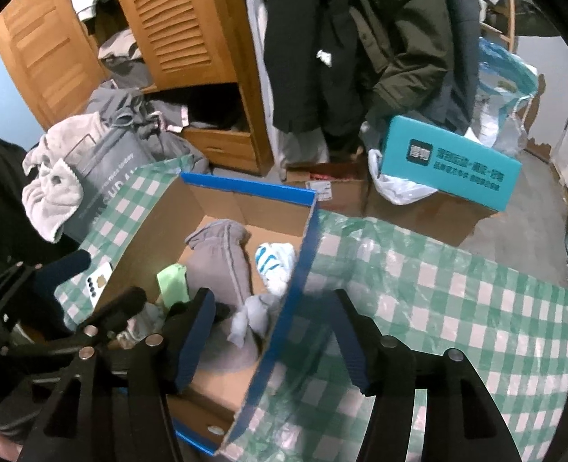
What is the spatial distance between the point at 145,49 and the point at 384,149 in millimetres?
850

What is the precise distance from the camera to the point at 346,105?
49.1cm

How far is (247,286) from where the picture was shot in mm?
323

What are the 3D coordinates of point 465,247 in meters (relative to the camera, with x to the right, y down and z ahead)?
(0.660, 0.058, 0.695)

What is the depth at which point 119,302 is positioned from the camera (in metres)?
0.112

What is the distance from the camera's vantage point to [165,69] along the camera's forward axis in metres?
0.637

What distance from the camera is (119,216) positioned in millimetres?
470

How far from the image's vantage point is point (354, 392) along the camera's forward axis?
0.807 feet

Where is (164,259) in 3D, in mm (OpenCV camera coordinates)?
(-193, 47, 356)

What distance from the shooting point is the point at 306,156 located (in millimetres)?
818

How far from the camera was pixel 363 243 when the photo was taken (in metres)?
0.341

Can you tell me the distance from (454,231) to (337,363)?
548 millimetres

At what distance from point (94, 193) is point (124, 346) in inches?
16.71

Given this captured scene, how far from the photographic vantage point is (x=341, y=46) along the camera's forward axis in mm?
395

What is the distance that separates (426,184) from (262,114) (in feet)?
1.897

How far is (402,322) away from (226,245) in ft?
0.888

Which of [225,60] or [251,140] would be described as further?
[251,140]

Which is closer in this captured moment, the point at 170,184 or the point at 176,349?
the point at 176,349

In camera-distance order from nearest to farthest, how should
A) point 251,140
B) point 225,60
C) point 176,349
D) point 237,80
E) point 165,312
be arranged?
point 176,349
point 165,312
point 225,60
point 237,80
point 251,140

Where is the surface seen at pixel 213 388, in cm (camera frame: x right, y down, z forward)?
(-9.2, 21.3, 26.6)

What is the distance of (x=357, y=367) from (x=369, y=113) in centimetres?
51.9

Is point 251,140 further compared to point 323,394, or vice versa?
point 251,140

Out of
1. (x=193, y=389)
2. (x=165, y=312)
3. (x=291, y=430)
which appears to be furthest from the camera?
(x=165, y=312)
